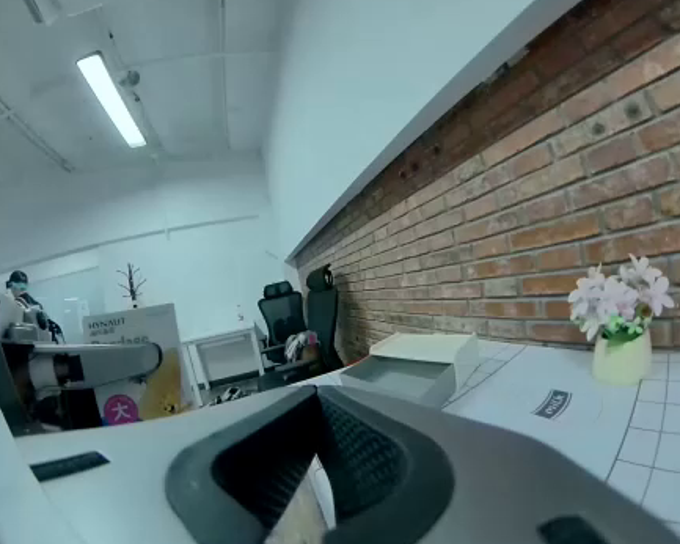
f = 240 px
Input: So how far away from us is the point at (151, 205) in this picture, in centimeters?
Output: Approx. 263.7 cm
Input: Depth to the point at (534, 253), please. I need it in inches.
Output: Approx. 20.3 in
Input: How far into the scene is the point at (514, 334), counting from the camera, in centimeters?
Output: Approx. 59.5 cm
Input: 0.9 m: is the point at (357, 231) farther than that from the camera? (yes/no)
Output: Yes
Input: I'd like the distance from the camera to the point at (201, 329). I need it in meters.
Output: Approx. 2.691 m
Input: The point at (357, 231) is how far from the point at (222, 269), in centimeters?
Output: Approx. 224.0 cm
